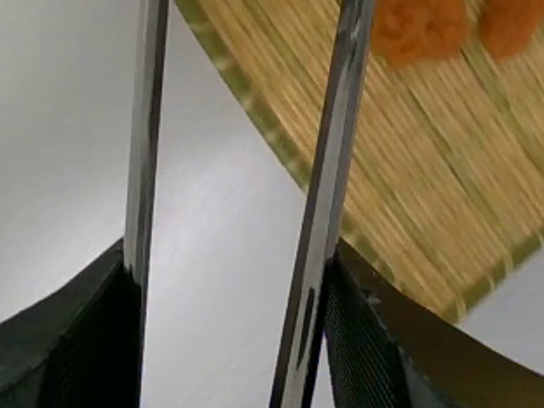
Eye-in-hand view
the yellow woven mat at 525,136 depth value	32.3 cm
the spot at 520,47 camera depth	29.5 cm
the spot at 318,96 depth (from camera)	30.1 cm
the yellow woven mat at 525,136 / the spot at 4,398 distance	29.7 cm
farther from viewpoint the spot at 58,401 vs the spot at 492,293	the spot at 492,293
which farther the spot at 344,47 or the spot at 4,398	the spot at 344,47
